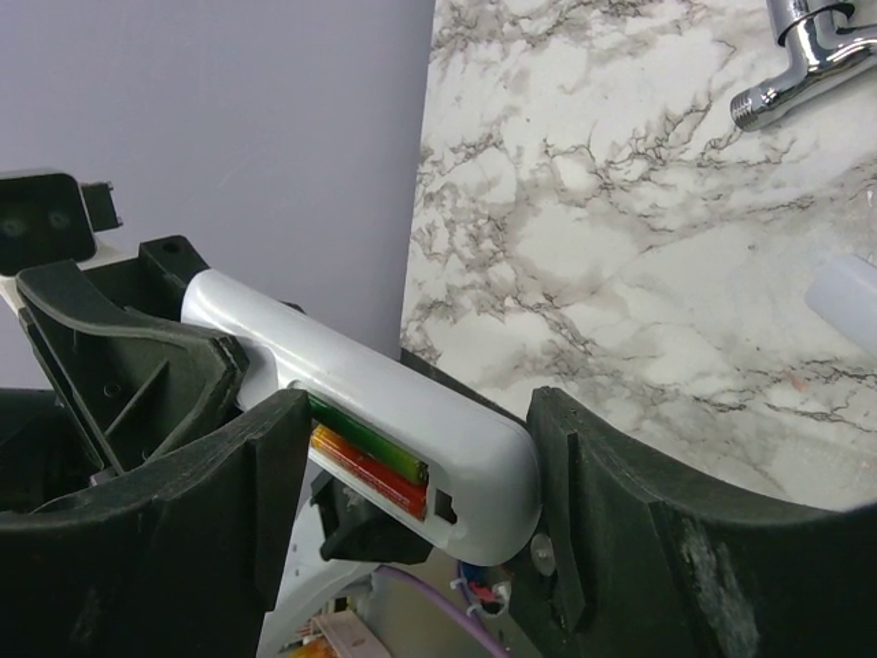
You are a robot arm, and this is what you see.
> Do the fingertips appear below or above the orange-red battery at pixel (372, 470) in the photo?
Above
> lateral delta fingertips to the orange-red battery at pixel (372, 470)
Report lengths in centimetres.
Left: 1.3 centimetres
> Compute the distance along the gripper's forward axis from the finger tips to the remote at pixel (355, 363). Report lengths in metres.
0.008 metres
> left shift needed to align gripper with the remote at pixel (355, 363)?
Yes
